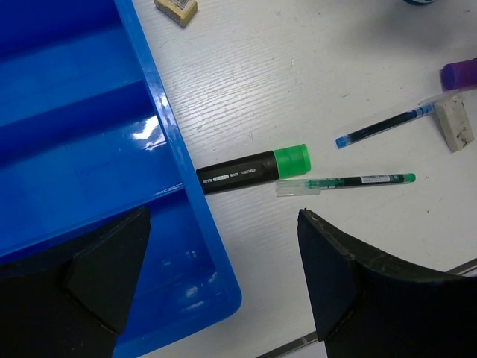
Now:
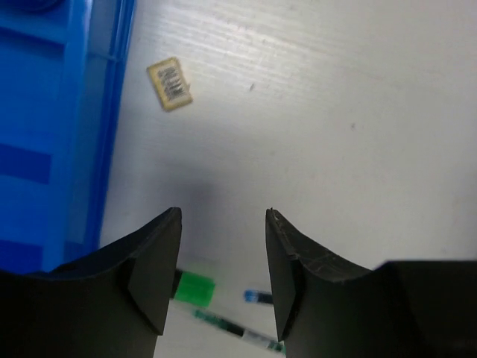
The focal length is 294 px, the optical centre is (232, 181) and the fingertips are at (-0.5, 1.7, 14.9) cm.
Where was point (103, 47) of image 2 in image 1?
out of view
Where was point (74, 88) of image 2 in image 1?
out of view
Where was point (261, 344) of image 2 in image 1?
[382, 180]
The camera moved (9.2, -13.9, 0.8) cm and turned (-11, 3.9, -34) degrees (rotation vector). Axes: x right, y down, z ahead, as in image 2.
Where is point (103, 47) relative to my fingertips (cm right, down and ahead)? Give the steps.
In image 1: out of view, so can't triangulate
Depth by eye: about 17.7 cm
Right of the camera: about -7.9 cm
Down from the camera: about -8.2 cm
From the fingertips = (right, down, depth) - fingertips = (-7.9, -8.2, 17.7) - (-0.5, 1.7, 14.9) = (-7.4, -9.9, 2.8) cm
Between the fingers? no
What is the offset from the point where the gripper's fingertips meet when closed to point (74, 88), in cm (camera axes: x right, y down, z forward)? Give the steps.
In image 1: out of view, so can't triangulate
Depth by eye: about 14.1 cm
Right of the camera = (x - centre x) * depth / focal length = (74 - 232) * 14.1 / 294 = -7.6 cm
Down from the camera = (y - centre y) * depth / focal length = (88 - 181) * 14.1 / 294 = -4.5 cm
From the fingertips = (right, down, depth) - fingertips = (-7.6, -4.5, 14.1) - (-0.5, 1.7, 14.9) = (-7.1, -6.2, -0.8) cm
Between the fingers? no
